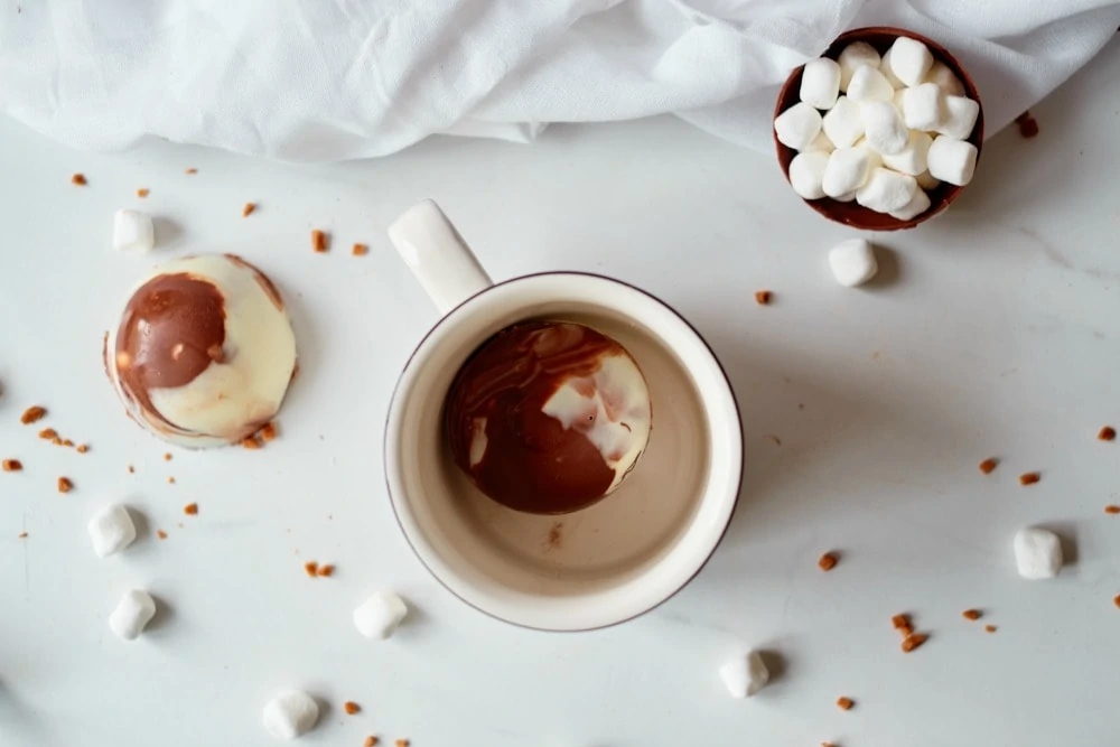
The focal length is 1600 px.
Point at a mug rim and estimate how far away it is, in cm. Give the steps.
Position in the image: (737, 421)
Edges: (384, 441), (744, 461)
Apparent size = √((744 − 384)² + (461 − 441)²) = 361 px
Physical size ≈ 10.0 cm
Distance from the camera = focal length × physical size / apparent size = 1600 × 10.0 / 361 = 44.3 cm
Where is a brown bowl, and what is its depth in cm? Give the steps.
Position in the image: (857, 209)
Edges: (870, 230), (888, 28)
Apparent size = √((888 − 870)² + (230 − 28)²) = 203 px
Physical size ≈ 6.1 cm
Distance from the camera = focal length × physical size / apparent size = 1600 × 6.1 / 203 = 48.1 cm
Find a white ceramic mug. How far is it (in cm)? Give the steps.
Position in the image: (603, 533)
Edges: (404, 214), (660, 600)
Apparent size = √((660 − 404)² + (600 − 214)²) = 463 px
Physical size ≈ 13.2 cm
Distance from the camera = focal length × physical size / apparent size = 1600 × 13.2 / 463 = 45.6 cm
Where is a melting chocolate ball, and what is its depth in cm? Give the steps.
Position in the image: (549, 416)
Edges: (448, 436), (647, 398)
Apparent size = √((647 − 448)² + (436 − 398)²) = 203 px
Physical size ≈ 6.2 cm
Distance from the camera = focal length × physical size / apparent size = 1600 × 6.2 / 203 = 48.9 cm
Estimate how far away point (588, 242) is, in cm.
51.1
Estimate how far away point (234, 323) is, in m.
0.516
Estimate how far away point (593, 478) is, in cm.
48.7
